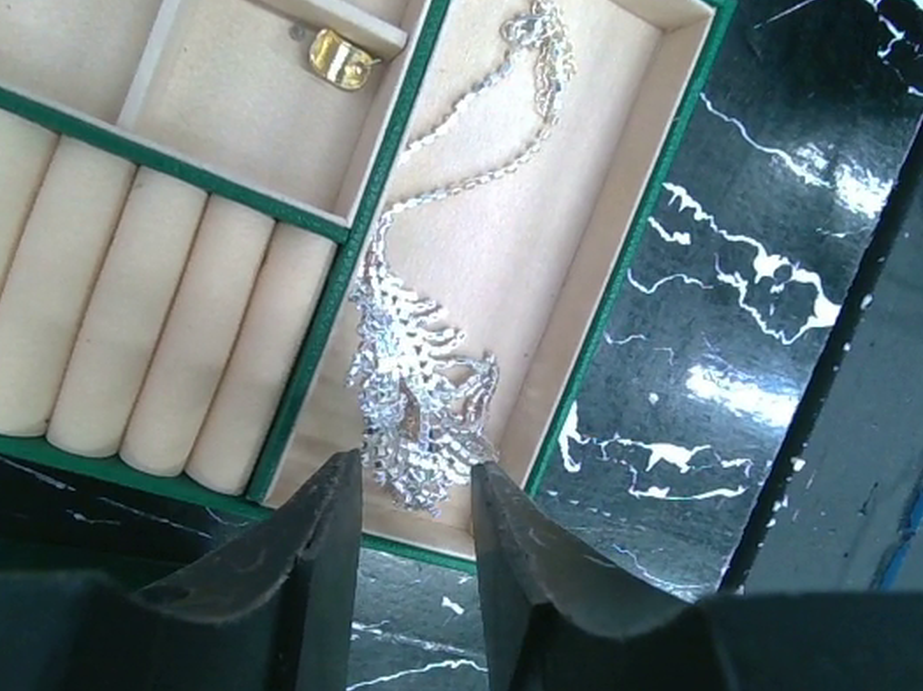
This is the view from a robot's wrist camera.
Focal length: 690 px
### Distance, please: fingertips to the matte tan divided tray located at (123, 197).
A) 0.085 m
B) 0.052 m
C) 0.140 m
A

